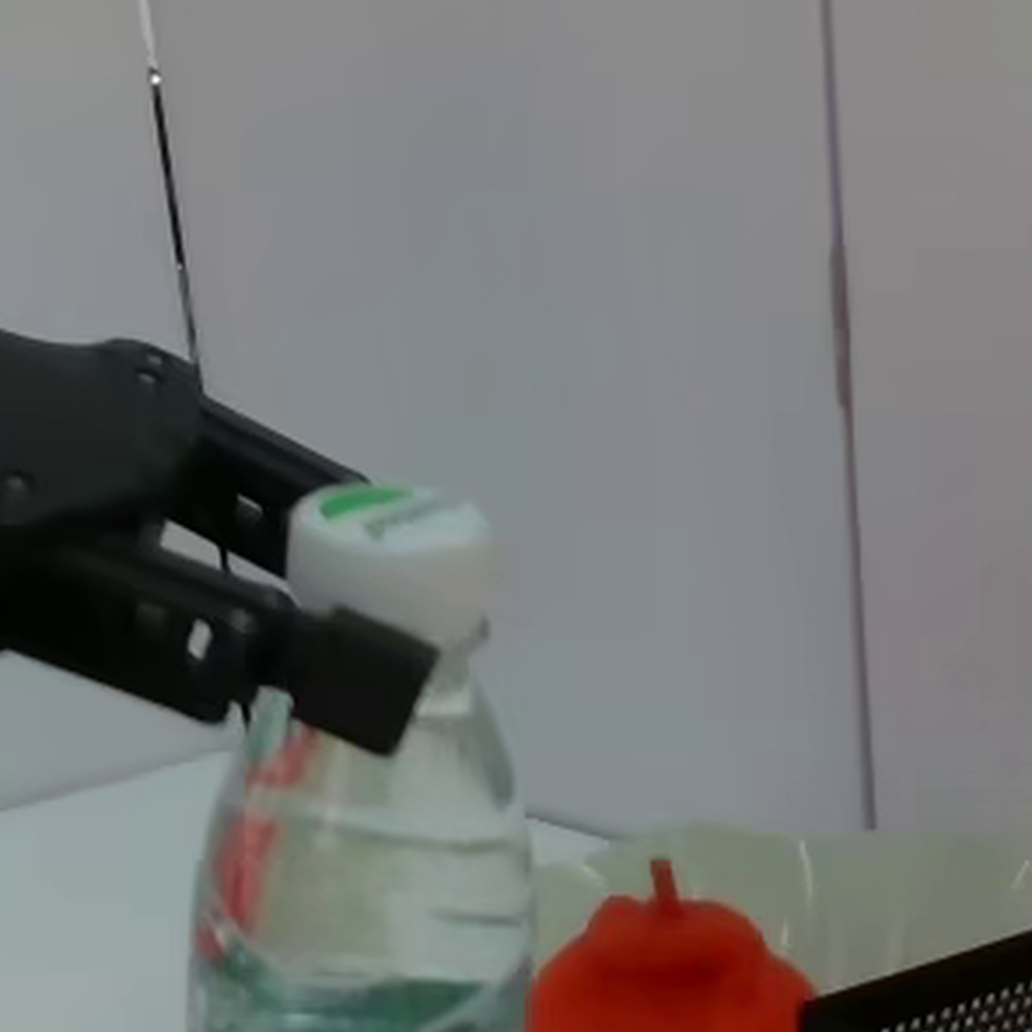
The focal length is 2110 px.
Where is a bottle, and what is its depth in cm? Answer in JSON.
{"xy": [365, 883], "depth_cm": 36.0}
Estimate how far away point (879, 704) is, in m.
0.667
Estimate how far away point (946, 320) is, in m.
0.602
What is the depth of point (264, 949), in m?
0.368
